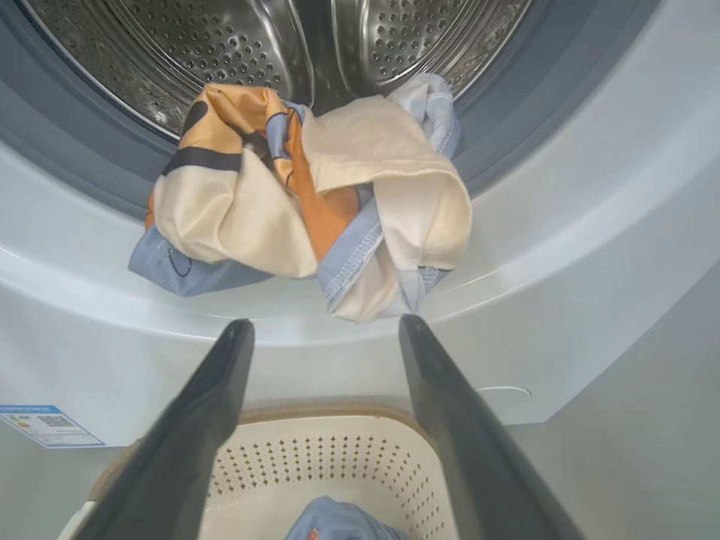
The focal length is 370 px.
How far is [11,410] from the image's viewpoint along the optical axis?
296 millimetres

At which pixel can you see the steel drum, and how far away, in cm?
(217, 46), 42.9 cm

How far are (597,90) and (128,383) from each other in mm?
366

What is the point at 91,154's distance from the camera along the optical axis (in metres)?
0.182

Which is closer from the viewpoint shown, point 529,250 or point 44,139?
point 44,139

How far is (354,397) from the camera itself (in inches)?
13.52

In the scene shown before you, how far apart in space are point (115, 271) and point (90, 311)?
0.109 ft

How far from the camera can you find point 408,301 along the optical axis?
0.202 meters

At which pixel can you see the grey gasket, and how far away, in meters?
(45, 142), 0.160 meters

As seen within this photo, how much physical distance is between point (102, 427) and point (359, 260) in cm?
32.9

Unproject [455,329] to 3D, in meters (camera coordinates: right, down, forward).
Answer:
(0.069, 0.044, 0.279)

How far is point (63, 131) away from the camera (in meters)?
0.173

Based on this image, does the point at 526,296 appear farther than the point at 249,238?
Yes

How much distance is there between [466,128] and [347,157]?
8.9 centimetres

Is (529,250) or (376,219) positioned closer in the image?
(376,219)

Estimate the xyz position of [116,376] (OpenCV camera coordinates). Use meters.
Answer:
(-0.192, 0.085, 0.275)

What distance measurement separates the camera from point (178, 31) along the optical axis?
0.415 metres

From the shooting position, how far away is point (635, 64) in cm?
17.2

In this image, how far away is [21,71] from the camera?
0.532 ft
